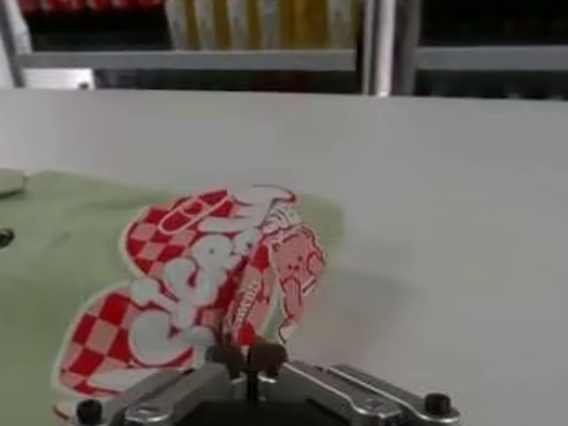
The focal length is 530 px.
- please estimate depth for point column 375, row 58
Use centimeters. Round it. Leave out the unit.
= 96
- Would you say point column 360, row 228 is behind point column 364, row 154, depth-wise, from the camera's view?
= No
- Which of point column 234, row 103 or point column 170, row 61 is the shorter distance from the camera?
= point column 234, row 103
- Tell me the distance from the viewpoint to point column 418, row 343. Use centimeters. Round it. Leave out the unit.
= 26
